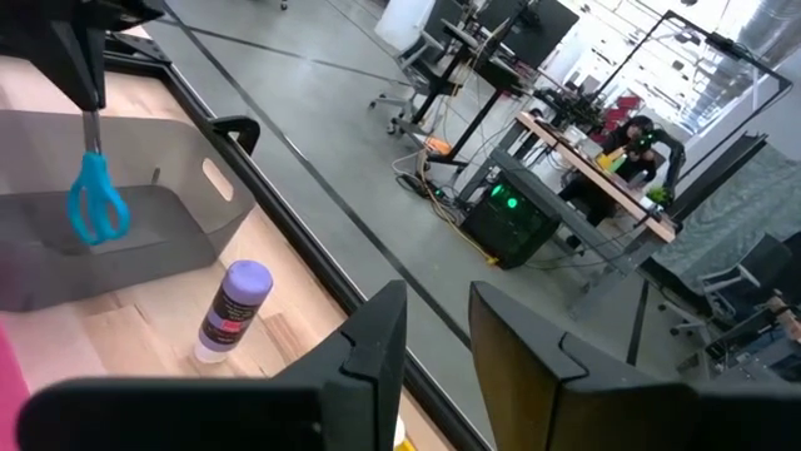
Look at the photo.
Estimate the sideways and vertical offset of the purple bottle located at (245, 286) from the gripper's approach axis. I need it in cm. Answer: 12.1 cm left, 8.6 cm down
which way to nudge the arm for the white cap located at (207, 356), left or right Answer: left
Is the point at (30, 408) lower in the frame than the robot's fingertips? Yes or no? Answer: yes
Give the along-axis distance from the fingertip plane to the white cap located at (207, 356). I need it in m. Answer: roughly 0.174 m
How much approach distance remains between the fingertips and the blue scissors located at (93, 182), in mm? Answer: roughly 206 mm
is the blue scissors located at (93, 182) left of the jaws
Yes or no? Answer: yes
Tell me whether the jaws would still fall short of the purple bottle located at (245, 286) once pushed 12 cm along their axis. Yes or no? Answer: yes
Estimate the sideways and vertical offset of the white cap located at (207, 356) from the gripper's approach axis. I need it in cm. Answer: 16.8 cm left, 15.7 cm down
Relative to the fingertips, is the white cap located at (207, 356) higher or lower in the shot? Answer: lower
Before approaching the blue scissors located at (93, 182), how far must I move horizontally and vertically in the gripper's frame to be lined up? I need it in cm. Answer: 24.7 cm left, 2.1 cm down
